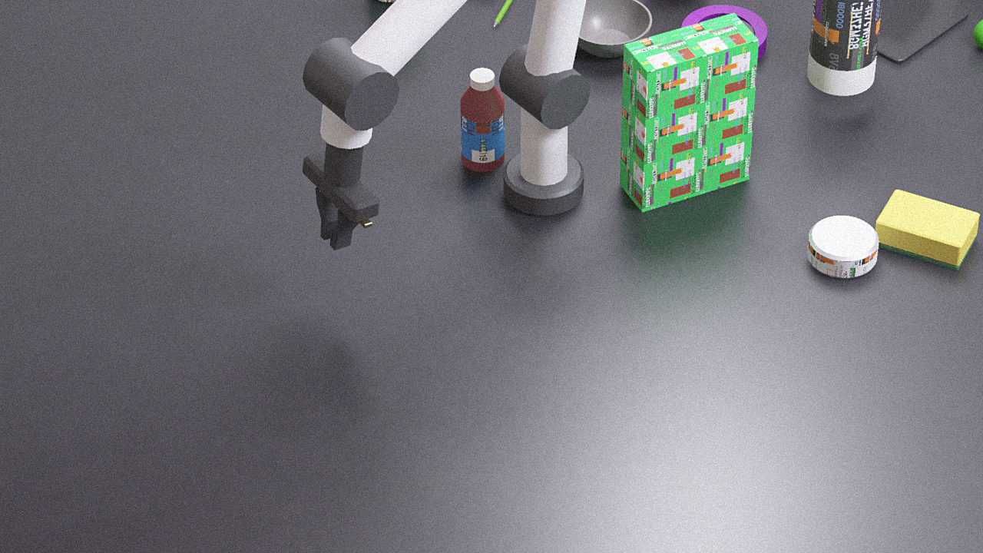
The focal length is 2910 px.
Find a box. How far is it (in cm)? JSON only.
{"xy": [687, 111], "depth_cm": 355.7}
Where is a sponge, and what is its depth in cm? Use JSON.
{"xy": [927, 229], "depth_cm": 354.3}
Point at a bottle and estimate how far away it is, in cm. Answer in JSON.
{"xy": [482, 123], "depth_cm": 364.2}
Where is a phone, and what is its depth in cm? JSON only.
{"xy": [916, 28], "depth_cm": 390.7}
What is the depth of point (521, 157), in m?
3.616
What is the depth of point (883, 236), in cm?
356.4
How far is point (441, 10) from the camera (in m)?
3.316
